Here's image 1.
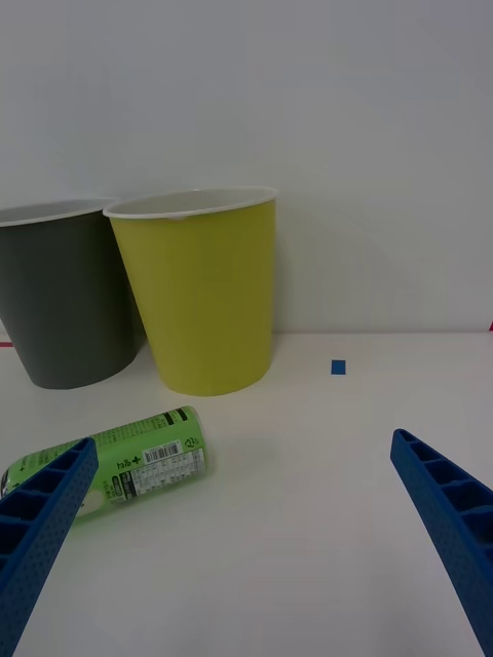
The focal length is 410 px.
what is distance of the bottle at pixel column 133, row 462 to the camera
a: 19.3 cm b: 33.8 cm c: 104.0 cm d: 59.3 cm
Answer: b
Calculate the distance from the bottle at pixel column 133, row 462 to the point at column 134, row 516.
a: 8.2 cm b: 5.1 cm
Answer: b
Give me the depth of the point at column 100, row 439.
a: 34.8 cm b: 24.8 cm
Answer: a
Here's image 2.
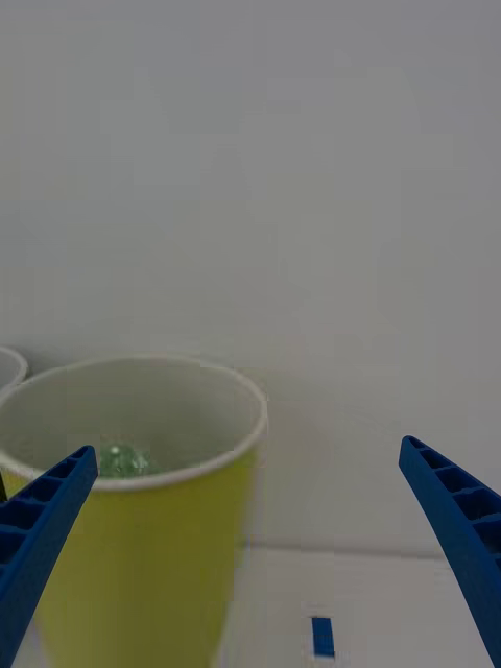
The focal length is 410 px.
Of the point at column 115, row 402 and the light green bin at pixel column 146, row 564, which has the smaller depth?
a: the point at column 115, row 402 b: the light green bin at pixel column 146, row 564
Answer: b
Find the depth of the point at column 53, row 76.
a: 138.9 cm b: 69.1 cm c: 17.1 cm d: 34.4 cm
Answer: d
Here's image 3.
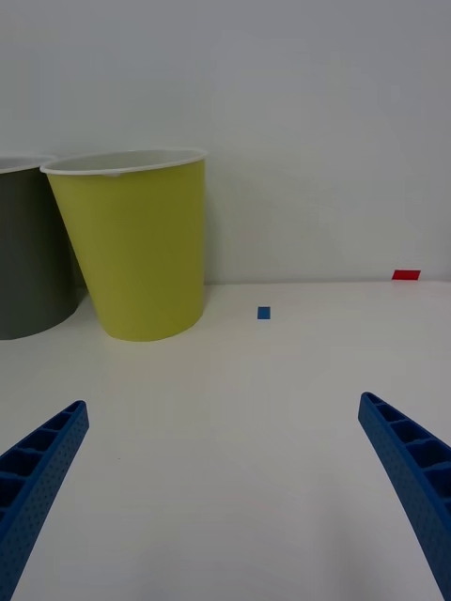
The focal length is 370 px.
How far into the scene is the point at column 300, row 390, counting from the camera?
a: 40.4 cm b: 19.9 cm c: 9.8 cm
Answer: a
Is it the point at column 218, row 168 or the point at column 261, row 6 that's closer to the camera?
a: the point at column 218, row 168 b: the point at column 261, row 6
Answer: b
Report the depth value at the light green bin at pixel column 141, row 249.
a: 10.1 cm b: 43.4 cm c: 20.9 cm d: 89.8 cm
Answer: b
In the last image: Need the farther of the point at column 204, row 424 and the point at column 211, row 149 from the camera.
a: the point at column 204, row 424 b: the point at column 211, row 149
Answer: b
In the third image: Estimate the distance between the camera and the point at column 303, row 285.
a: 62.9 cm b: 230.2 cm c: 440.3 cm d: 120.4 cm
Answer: a
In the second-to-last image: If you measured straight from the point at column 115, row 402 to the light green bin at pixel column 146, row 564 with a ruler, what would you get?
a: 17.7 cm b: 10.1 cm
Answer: a
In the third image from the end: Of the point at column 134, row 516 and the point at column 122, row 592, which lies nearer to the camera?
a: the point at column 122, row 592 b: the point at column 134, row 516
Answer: a
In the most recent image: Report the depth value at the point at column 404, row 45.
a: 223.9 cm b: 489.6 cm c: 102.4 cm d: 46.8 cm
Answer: d
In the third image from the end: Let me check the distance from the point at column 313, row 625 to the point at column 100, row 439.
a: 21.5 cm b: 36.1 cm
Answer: a
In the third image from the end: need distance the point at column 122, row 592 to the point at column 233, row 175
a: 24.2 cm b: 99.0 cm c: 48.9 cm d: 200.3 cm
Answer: c
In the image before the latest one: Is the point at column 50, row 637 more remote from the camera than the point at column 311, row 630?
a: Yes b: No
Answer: b
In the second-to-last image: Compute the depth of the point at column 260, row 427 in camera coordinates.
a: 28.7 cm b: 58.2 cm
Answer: a
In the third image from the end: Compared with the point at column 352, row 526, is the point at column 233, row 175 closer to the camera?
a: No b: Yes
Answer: a
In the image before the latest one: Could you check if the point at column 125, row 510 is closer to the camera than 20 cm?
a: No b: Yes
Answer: a
